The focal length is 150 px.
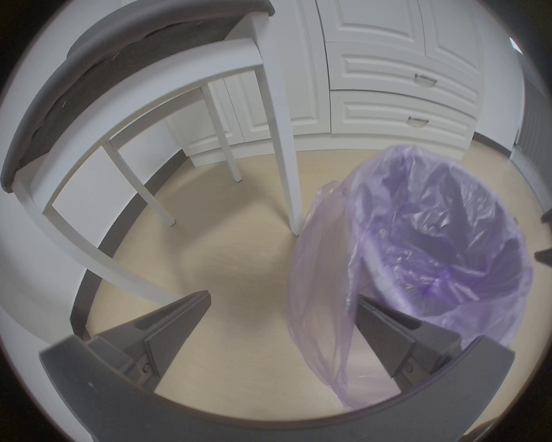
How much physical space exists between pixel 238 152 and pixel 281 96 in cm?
64.0

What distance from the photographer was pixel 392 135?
496 millimetres

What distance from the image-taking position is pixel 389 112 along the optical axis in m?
0.423

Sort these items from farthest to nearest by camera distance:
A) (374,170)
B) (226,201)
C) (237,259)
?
(226,201) → (237,259) → (374,170)

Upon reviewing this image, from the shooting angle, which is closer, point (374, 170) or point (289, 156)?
point (374, 170)

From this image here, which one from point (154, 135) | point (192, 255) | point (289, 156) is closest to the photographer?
point (289, 156)

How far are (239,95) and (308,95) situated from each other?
27.8cm

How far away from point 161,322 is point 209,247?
400 mm

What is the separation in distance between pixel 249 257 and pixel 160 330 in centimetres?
33.3

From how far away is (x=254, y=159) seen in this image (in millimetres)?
716

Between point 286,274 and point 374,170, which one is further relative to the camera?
point 286,274

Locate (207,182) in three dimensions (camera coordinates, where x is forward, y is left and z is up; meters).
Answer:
(0.670, 0.329, 0.187)

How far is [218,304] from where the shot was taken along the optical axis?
0.307 meters

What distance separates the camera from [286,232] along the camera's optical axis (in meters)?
0.398

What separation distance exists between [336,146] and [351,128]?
10.9cm

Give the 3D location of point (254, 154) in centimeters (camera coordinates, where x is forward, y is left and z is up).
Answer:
(72.8, 10.9, 34.8)

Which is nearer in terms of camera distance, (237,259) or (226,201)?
(237,259)

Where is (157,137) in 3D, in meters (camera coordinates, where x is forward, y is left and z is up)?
(0.709, 0.745, 0.530)

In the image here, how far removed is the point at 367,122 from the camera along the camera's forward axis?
48.8 cm

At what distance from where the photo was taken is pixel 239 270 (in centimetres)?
35.4

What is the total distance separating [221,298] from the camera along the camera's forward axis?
31.6 cm

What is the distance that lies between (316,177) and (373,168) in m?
0.414

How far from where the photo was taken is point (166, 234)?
49.9 centimetres
